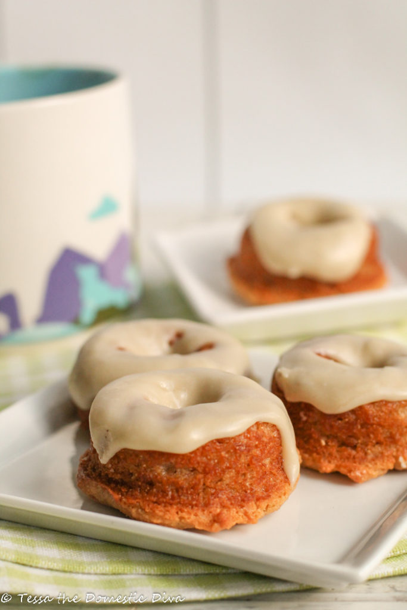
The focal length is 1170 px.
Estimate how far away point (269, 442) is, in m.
0.40
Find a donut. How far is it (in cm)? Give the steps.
Position in the image: (188, 449)
Edge pixels: (92, 443), (298, 458)
Span in the image = sqrt((298 - 92)^2 + (458 - 443)^2) = 207 px
Actual span: about 7.0 cm
Depth = focal length * actual span / span in the image = 1170 * 7.0 / 207 = 39.6 cm
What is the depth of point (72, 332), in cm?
58.0
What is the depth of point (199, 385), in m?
0.42
